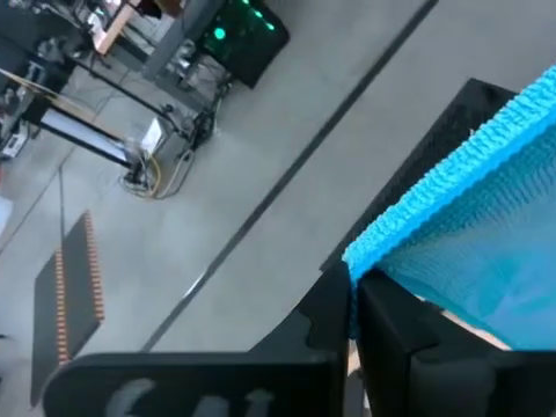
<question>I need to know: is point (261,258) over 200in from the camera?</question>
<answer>No.</answer>
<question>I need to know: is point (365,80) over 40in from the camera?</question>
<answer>Yes.</answer>
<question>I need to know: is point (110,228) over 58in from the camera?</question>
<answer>Yes.</answer>
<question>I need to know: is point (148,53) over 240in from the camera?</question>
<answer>No.</answer>
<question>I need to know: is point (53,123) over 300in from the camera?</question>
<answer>No.</answer>
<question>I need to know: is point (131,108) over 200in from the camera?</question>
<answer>No.</answer>
